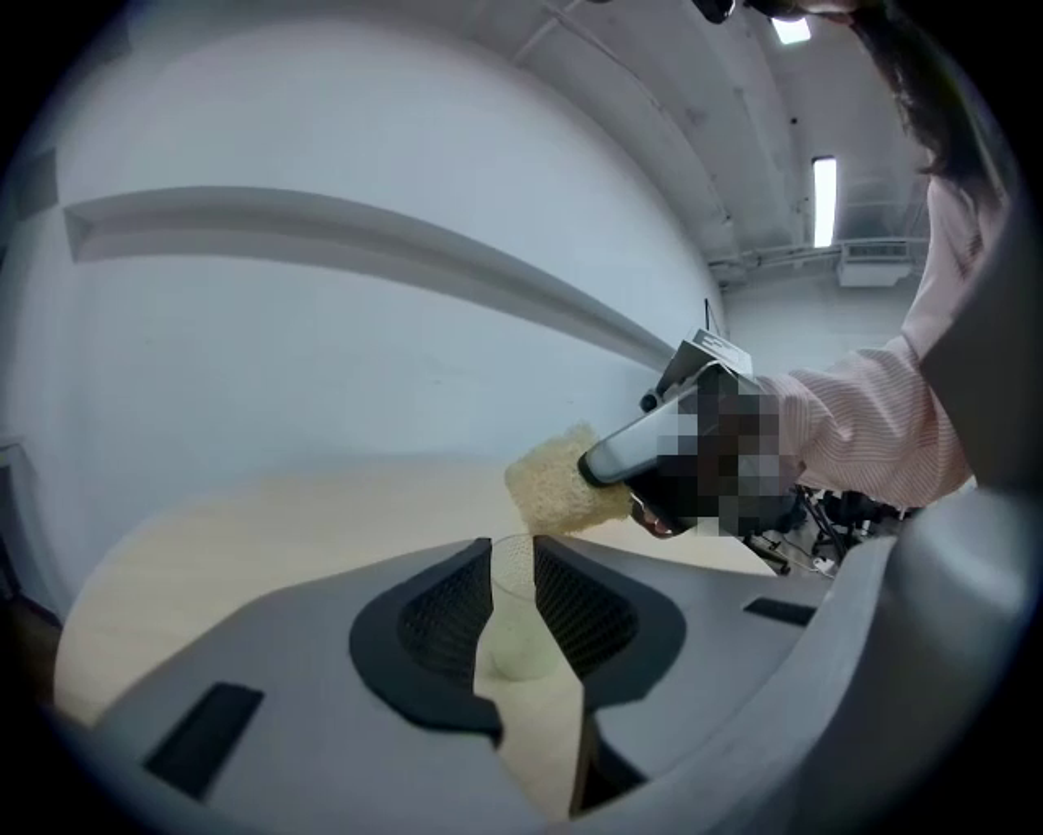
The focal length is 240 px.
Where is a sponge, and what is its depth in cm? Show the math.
Location: (548, 488)
Opposite edges: (542, 444), (587, 527)
Apparent size = √((587 − 542)² + (527 − 444)²) = 94 px
Actual size ≈ 5.6 cm
Distance from the camera = focal length × actual size / apparent size = 240 × 5.6 / 94 = 14.3 cm
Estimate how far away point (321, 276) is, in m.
0.514
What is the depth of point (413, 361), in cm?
70.1
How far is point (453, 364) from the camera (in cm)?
78.0
